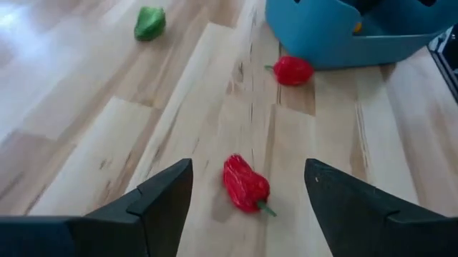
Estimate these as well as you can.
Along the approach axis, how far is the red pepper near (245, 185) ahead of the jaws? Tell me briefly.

Close to 3.1 centimeters.

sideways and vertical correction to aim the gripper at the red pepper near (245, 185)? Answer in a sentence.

0.1 centimeters to the left and 2.8 centimeters down should do it.

